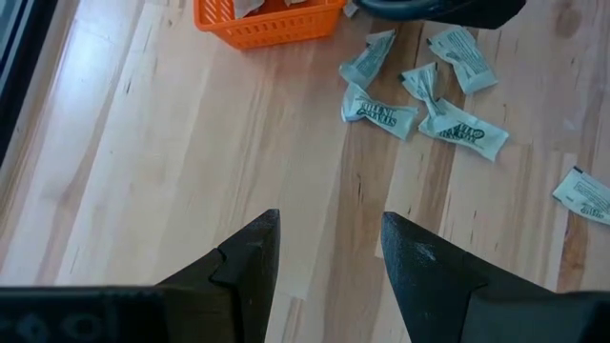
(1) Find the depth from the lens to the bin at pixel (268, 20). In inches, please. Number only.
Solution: 8.7
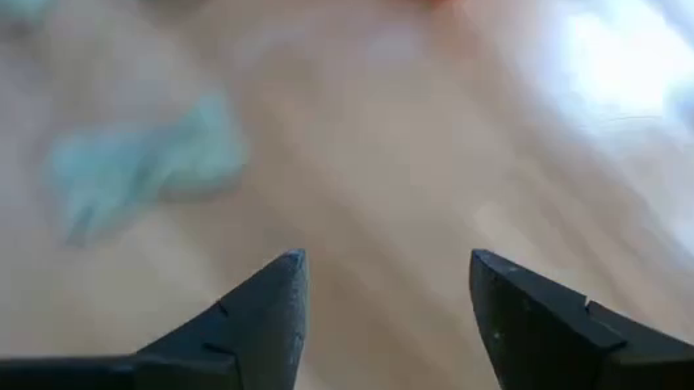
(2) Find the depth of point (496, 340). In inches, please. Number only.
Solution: 3.6
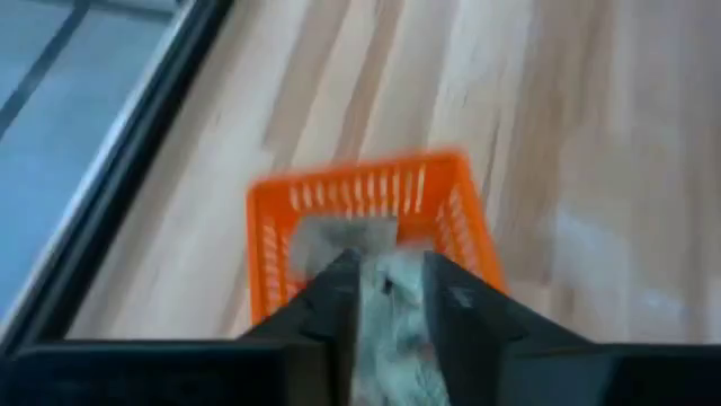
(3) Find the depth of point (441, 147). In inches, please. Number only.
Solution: 10.0
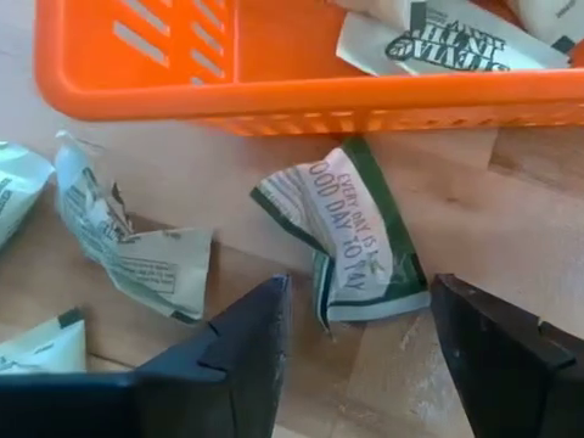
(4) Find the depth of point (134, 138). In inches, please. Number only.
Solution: 4.9
